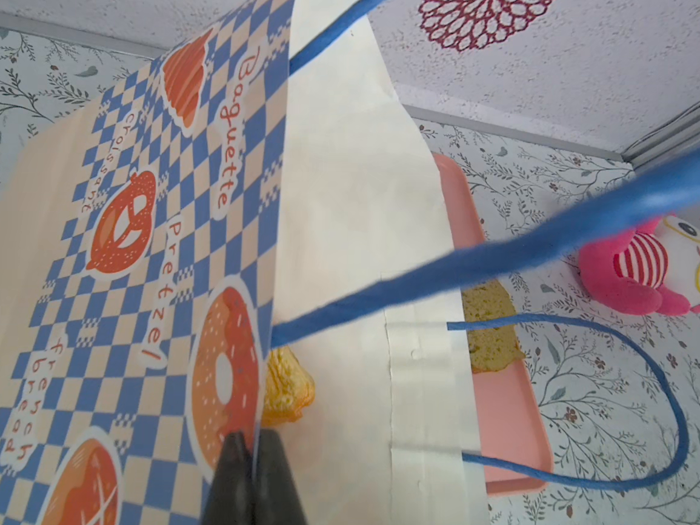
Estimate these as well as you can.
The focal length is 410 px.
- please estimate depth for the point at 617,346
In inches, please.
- ~25 in
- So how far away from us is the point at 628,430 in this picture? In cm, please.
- ~59 cm
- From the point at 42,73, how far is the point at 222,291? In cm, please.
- ~47 cm
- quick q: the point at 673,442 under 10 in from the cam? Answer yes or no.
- No
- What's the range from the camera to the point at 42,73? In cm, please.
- ~39 cm
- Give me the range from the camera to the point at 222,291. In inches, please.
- ~5 in
